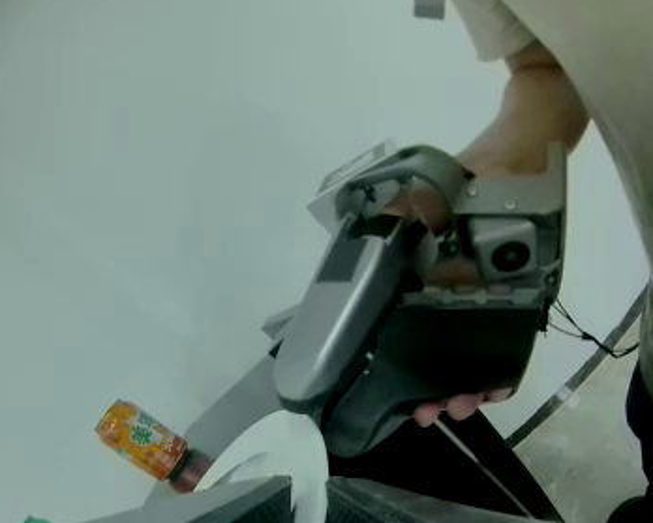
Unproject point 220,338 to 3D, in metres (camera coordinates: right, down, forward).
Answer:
(-0.259, 0.180, 0.642)

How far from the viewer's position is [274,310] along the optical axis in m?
0.659

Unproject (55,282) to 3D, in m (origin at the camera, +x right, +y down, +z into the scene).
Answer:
(-0.686, 0.007, 0.554)

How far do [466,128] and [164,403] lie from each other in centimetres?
106.5

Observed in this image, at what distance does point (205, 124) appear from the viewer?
0.621m

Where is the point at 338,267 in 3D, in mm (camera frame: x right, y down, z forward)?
(5, 2, 126)

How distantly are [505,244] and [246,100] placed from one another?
0.679 meters

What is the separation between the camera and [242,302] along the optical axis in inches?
25.52

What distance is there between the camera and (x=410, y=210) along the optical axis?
0.505 feet

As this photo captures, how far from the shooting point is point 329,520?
73 millimetres

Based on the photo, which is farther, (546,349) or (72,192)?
(546,349)

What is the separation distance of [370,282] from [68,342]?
2.341 ft

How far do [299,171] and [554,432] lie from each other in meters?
1.202

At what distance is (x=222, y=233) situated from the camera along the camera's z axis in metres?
0.636

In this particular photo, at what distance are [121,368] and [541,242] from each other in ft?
2.613

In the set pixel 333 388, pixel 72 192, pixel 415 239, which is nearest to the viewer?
pixel 333 388

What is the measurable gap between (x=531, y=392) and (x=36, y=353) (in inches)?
55.08

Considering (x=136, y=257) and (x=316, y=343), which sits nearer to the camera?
(x=316, y=343)

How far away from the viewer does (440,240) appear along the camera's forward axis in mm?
151

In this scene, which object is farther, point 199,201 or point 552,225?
point 199,201

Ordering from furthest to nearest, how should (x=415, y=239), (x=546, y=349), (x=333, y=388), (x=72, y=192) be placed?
(x=546, y=349), (x=72, y=192), (x=415, y=239), (x=333, y=388)

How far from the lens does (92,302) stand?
0.582 metres

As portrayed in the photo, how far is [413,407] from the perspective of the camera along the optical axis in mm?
127
